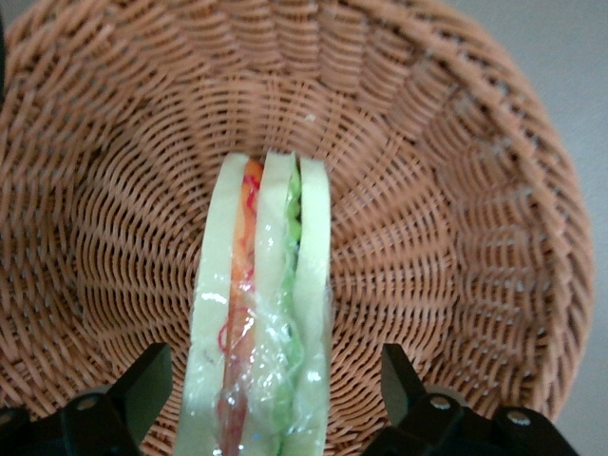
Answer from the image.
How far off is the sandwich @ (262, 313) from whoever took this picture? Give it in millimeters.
140 mm
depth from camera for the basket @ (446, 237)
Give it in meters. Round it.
0.19 m
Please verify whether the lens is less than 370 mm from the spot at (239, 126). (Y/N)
Y
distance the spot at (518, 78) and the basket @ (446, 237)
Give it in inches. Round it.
3 in
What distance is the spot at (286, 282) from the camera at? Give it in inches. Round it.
6 in
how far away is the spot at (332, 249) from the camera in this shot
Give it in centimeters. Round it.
19 cm
